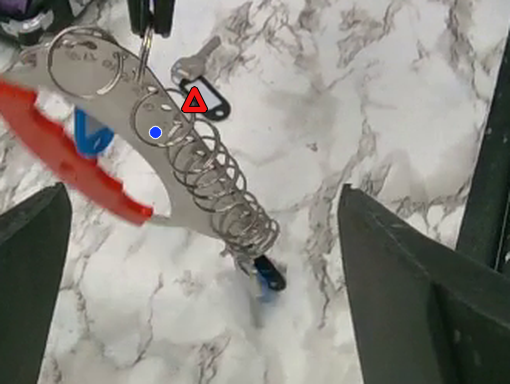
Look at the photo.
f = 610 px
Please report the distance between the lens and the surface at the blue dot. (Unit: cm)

21.2

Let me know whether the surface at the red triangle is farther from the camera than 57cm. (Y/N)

N.

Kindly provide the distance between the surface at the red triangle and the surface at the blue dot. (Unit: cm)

23.0

